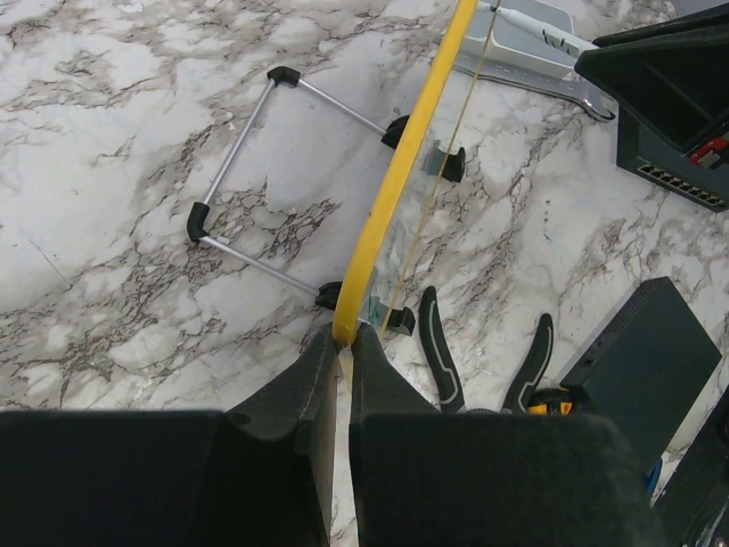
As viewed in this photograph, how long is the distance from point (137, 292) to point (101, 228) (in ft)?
0.15

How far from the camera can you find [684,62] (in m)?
0.23

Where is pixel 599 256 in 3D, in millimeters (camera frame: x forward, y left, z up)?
(429, -224, 21)

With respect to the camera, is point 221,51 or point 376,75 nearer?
point 221,51

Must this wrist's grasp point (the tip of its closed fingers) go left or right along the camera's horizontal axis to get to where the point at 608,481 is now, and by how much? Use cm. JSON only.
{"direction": "right", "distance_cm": 2.4}

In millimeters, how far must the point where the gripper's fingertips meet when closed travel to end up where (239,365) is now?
167

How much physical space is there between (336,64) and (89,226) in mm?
224

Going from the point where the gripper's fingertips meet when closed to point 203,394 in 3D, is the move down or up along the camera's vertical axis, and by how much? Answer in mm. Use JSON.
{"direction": "down", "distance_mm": 54}

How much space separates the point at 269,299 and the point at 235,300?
2.3 centimetres

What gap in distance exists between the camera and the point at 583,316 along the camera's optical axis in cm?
40.7

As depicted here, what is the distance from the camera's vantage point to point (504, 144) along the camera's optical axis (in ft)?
1.35

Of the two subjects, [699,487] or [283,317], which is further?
[699,487]

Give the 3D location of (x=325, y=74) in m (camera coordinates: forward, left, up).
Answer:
(0.358, 0.035, 0.165)

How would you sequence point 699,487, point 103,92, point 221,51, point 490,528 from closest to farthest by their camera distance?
point 490,528, point 103,92, point 221,51, point 699,487

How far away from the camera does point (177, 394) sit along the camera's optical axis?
0.904 ft

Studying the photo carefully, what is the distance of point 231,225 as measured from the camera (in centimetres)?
30.8

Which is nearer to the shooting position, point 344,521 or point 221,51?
point 344,521

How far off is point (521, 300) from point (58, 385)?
0.34m

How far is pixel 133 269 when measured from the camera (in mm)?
280

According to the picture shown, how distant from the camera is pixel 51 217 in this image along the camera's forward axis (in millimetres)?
270

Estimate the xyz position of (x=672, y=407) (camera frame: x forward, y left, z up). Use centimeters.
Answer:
(39.4, -27.2, -11.5)

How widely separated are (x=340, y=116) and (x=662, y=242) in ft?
1.19

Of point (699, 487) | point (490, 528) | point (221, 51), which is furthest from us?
point (699, 487)

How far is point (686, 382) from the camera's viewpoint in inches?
16.00

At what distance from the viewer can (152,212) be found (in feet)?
0.95

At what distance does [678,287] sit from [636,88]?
29.0 centimetres

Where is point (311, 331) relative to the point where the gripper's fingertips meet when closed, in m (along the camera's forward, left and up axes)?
(0.165, 0.033, -0.018)
